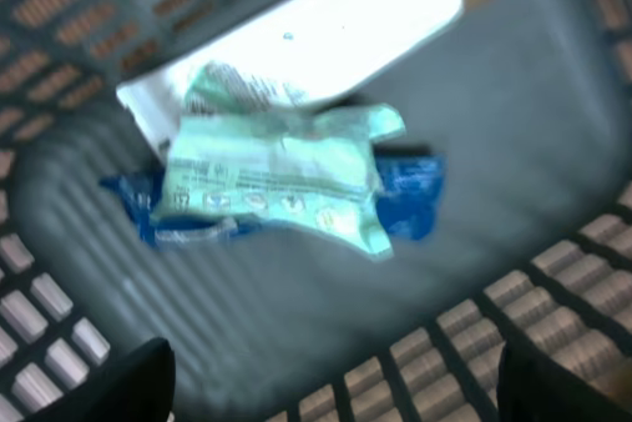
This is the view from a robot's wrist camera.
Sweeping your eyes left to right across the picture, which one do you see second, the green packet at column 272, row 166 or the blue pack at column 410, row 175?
the blue pack

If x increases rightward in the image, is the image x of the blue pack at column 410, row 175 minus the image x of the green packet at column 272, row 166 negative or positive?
positive

